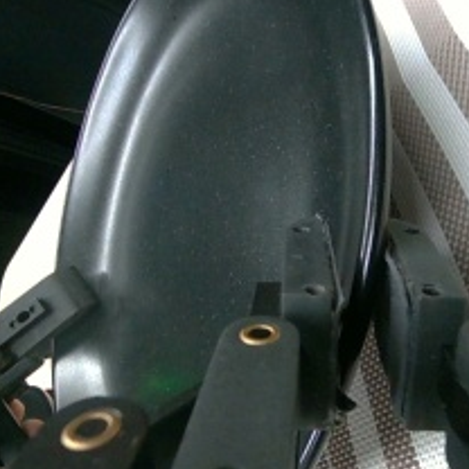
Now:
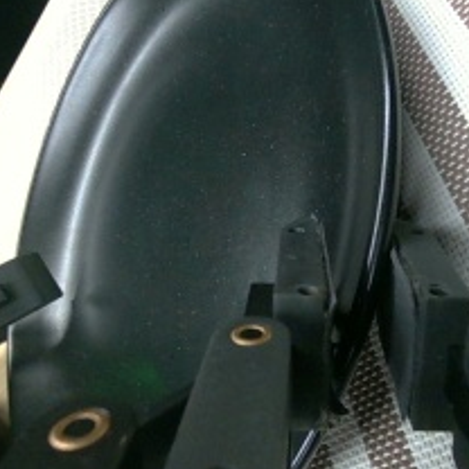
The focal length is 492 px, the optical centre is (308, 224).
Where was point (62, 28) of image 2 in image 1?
hidden
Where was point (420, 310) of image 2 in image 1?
on the gripper
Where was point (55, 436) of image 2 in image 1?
on the gripper
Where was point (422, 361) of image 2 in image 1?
on the gripper
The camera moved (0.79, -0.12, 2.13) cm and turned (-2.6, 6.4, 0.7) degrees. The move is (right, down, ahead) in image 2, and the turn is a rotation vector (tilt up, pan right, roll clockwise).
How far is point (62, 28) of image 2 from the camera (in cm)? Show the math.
Same point in image 1: hidden, so can't triangulate
Depth ≈ 34.8 cm
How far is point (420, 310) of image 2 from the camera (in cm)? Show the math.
Same point in image 1: it moves with the camera, so can't triangulate
Depth ≈ 7.0 cm
